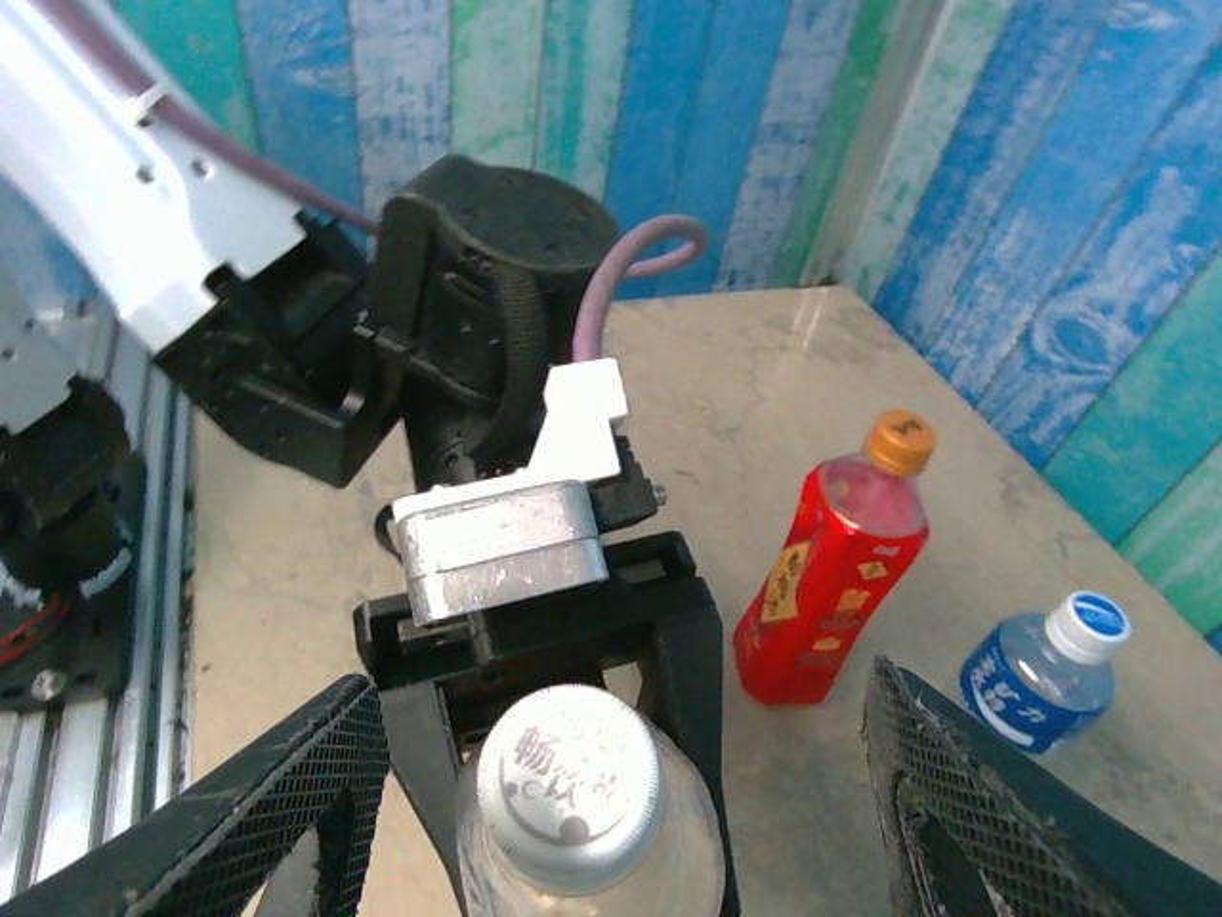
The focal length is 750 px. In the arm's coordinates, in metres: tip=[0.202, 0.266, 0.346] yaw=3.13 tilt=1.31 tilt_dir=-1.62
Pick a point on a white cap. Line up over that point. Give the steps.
White cap: at (569, 759)
Going straight down, the gripper lands at: (594, 800)
Offset right in the picture ≈ -0.004 m
Offset up in the picture ≈ 0.006 m
Picture right, in the arm's axes = (cos(yaw), sin(yaw)) = (cos(3.13), sin(3.13)) = (-1.000, 0.012)
Picture up, in the arm's axes = (-sin(yaw), cos(yaw)) = (-0.012, -1.000)
Move = offset right × picture right + offset up × picture up = -0.004 × (-1.000, 0.012) + 0.006 × (-0.012, -1.000) = (0.004, -0.006) m
Target = tip + move = (0.202, 0.266) + (0.004, -0.006) = (0.206, 0.260) m
Distance to move = √(0.004² + (-0.006)²) = 0.007 m
Lined up to begin with (within 0.02 m)? 0.007 < 0.02, so yes
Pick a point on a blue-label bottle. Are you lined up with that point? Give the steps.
Blue-label bottle: at (1032, 679)
Going straight down, the gripper lands at: (594, 800)
Offset right in the picture ≈ 0.248 m
Offset up in the picture ≈ 0.157 m
Picture right, in the arm's axes = (cos(yaw), sin(yaw)) = (cos(3.13), sin(3.13)) = (-1.000, 0.012)
Picture up, in the arm's axes = (-sin(yaw), cos(yaw)) = (-0.012, -1.000)
Move = offset right × picture right + offset up × picture up = 0.248 × (-1.000, 0.012) + 0.157 × (-0.012, -1.000) = (-0.250, -0.154) m
Target = tip + move = (0.202, 0.266) + (-0.250, -0.154) = (-0.048, 0.112) m
Distance to move = √((-0.250)² + (-0.154)²) = 0.294 m
Lined up (within 0.02 m)? 0.294 ≥ 0.02, so no
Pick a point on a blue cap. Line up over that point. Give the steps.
Blue cap: at (1095, 616)
Going straight down, the gripper lands at: (594, 800)
Offset right in the picture ≈ 0.263 m
Offset up in the picture ≈ 0.168 m
Picture right, in the arm's axes = (cos(yaw), sin(yaw)) = (cos(3.13), sin(3.13)) = (-1.000, 0.012)
Picture up, in the arm's axes = (-sin(yaw), cos(yaw)) = (-0.012, -1.000)
Move = offset right × picture right + offset up × picture up = 0.263 × (-1.000, 0.012) + 0.168 × (-0.012, -1.000) = (-0.265, -0.165) m
Target = tip + move = (0.202, 0.266) + (-0.265, -0.165) = (-0.063, 0.101) m
Distance to move = √((-0.265)² + (-0.165)²) = 0.312 m
Lined up to begin with (within 0.02 m)? 0.312 ≥ 0.02, so no
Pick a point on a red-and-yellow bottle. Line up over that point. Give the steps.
Red-and-yellow bottle: at (827, 575)
Going straight down, the gripper lands at: (594, 800)
Offset right in the picture ≈ 0.142 m
Offset up in the picture ≈ 0.199 m
Picture right, in the arm's axes = (cos(yaw), sin(yaw)) = (cos(3.13), sin(3.13)) = (-1.000, 0.012)
Picture up, in the arm's axes = (-sin(yaw), cos(yaw)) = (-0.012, -1.000)
Move = offset right × picture right + offset up × picture up = 0.142 × (-1.000, 0.012) + 0.199 × (-0.012, -1.000) = (-0.144, -0.197) m
Target = tip + move = (0.202, 0.266) + (-0.144, -0.197) = (0.058, 0.069) m
Distance to move = √((-0.144)² + (-0.197)²) = 0.244 m
Lined up to begin with (within 0.02 m)? 0.244 ≥ 0.02, so no
